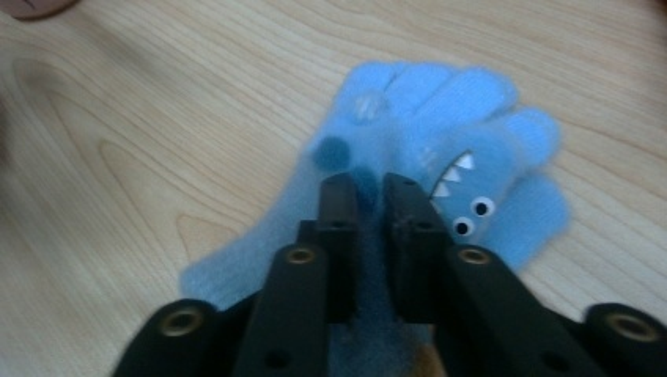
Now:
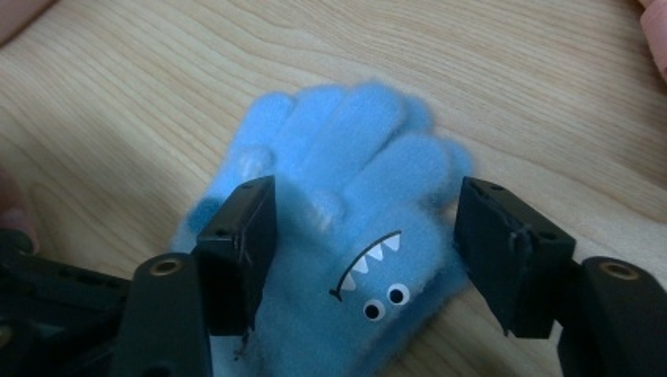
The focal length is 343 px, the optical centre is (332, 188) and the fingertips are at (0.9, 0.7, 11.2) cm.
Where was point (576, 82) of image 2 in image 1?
[627, 69]
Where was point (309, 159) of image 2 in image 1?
[422, 111]
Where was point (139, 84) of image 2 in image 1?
[210, 54]
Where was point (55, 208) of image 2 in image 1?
[129, 164]
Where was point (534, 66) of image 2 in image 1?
[588, 56]
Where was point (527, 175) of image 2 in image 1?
[594, 142]
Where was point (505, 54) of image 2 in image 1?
[563, 45]
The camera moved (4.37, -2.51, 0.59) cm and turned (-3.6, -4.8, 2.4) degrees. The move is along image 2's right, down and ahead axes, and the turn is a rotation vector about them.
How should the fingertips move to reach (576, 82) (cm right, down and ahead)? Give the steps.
In image 1: (627, 69)
Lens distortion: small
Without the rotation = (627, 69) rotated by (3.6, 4.8, -2.4) degrees = (684, 19)
Parallax in x = 684 - 576 = 108 px
Pixels from centre = 684 - 332 = 352 px
Depth = (focal length * move right - pixels from centre * move ahead) / parallax = (343 * 4.37 - 352 * 0.59) / 108 = (1498.91 - 207.68) / 108 = 1291.23 / 108 = 12.0 cm
Right of the camera = (x - centre x) * depth / focal length = (576 - 332) * 12.0 / 343 = 8.5 cm
Down from the camera = (y - centre y) * depth / focal length = (82 - 188) * 12.0 / 343 = -3.7 cm
From the fingertips = (right, down, depth) - fingertips = (8.5, -3.7, 12.0) - (0.9, 0.7, 11.2) = (7.6, -4.4, 0.8) cm
Between the fingers? no
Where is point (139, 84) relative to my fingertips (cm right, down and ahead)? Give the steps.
In image 1: (210, 54)
Lens distortion: small
Without the rotation = (210, 54) rotated by (3.6, 4.8, -2.4) degrees = (233, 37)
Parallax in x = 233 - 139 = 94 px
Pixels from centre = 233 - 332 = -99 px
Depth = (focal length * move right - pixels from centre * move ahead) / parallax = (343 * 4.37 - (-99) * 0.59) / 94 = (1498.91 - (-58.41)) / 94 = 1557.32 / 94 = 16.6 cm
Right of the camera: about -9.5 cm
Down from the camera: about -5.1 cm
From the fingertips = (right, down, depth) - fingertips = (-9.5, -5.1, 16.6) - (0.9, 0.7, 11.2) = (-10.4, -5.8, 5.4) cm
Between the fingers? no
